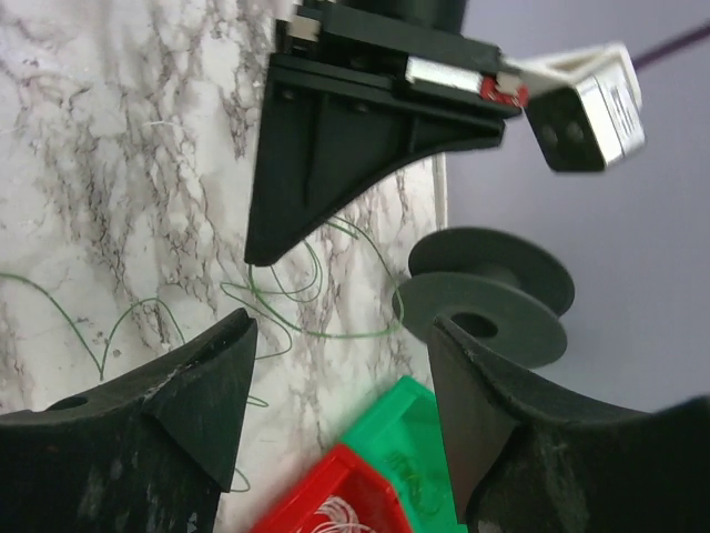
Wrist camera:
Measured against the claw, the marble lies left.
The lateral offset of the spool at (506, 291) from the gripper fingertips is 15.1 cm to the right.
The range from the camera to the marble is 36.6 cm.
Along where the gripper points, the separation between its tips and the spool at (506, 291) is 17.6 cm.
